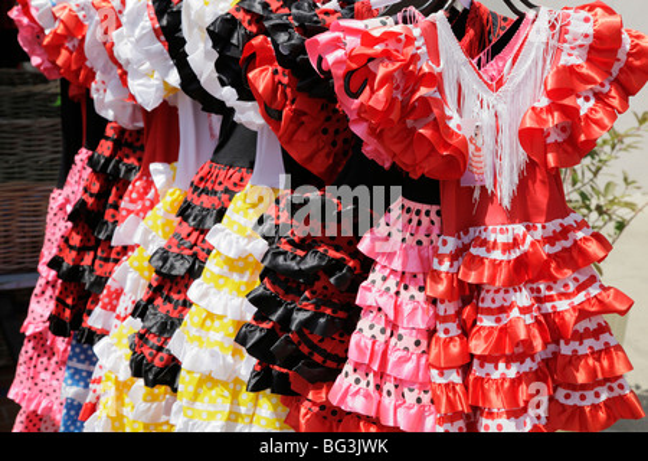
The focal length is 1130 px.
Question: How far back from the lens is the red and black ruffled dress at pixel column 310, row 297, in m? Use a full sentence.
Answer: Along the camera's viewing axis, the red and black ruffled dress at pixel column 310, row 297 is 1.51 meters out.

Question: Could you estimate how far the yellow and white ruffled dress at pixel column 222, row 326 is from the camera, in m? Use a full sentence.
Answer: From the viewpoint of this photo, the yellow and white ruffled dress at pixel column 222, row 326 is 1.68 meters away.

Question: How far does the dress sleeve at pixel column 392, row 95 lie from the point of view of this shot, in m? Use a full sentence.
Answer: In this image, the depth of the dress sleeve at pixel column 392, row 95 is roughly 1.33 meters.

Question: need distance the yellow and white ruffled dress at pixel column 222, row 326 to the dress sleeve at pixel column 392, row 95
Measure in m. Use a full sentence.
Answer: The vector from the yellow and white ruffled dress at pixel column 222, row 326 to the dress sleeve at pixel column 392, row 95 has a length of 0.52 meters.

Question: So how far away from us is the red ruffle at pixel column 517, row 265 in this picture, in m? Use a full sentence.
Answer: From the look of it, the red ruffle at pixel column 517, row 265 is 1.41 meters from the camera.

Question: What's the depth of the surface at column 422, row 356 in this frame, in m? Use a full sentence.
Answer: From where the picture was taken, the surface at column 422, row 356 is about 1.42 meters away.

